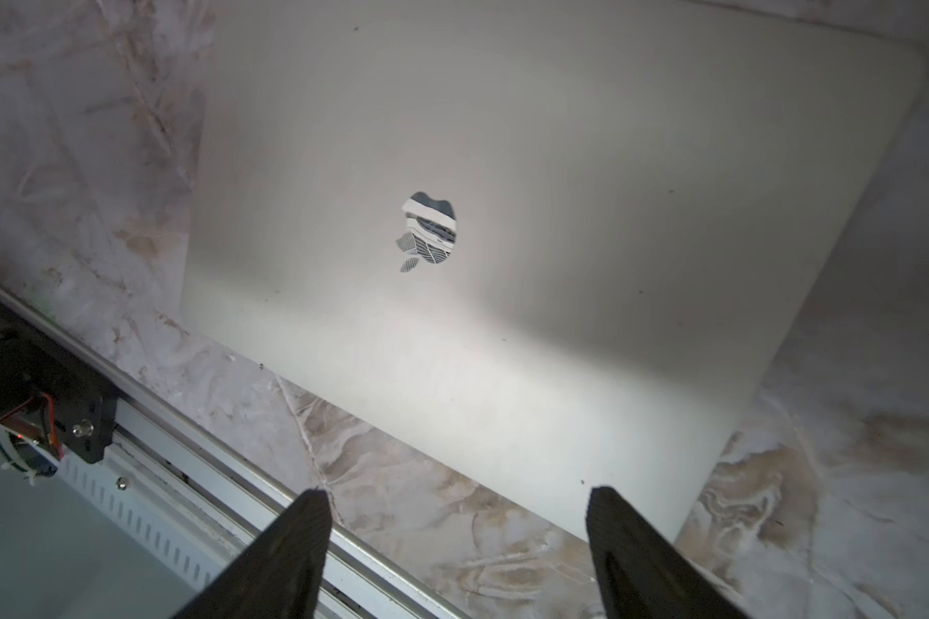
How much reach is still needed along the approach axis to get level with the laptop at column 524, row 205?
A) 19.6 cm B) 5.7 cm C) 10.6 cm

C

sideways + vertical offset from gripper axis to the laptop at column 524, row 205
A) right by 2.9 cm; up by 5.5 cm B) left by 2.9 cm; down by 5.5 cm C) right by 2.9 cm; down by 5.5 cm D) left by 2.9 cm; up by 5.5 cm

A

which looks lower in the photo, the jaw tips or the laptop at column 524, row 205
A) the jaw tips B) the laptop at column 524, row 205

A

